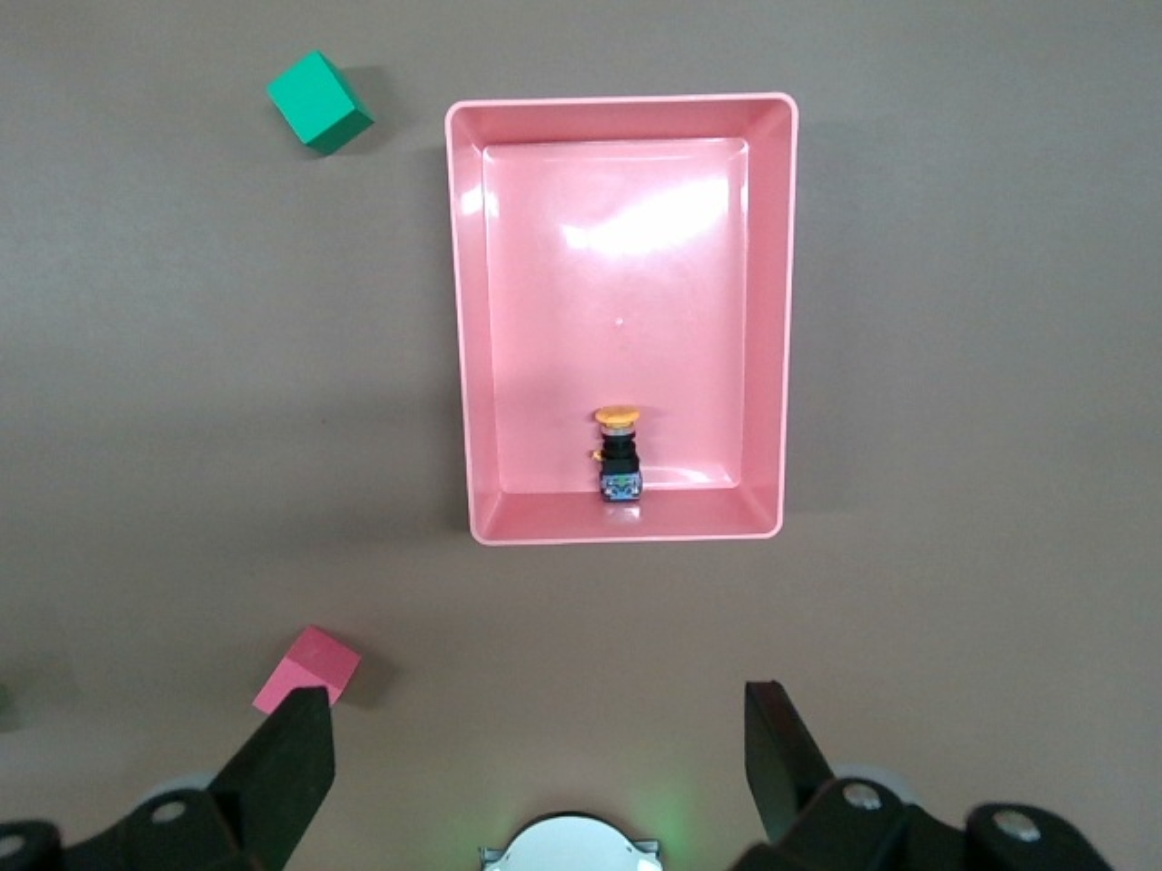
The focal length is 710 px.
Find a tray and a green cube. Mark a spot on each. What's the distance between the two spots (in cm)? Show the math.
Tray: pixel (471, 327), depth ≈ 53.4 cm
Green cube: pixel (318, 100), depth ≈ 52.1 cm
Gap in the image plane ≈ 20.2 cm
Depth gap = 53.4 − 52.1 = 1.3 cm
Distance = √(gap in the image plane² + depth gap²) = √(20.2² + 1.3²) = 20.2 cm
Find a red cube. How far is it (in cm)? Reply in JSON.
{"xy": [304, 670], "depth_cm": 62.7}
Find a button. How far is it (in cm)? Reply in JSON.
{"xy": [621, 456], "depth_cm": 61.0}
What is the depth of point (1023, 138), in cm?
57.1
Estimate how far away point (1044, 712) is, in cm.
69.3
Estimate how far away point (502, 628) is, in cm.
67.4
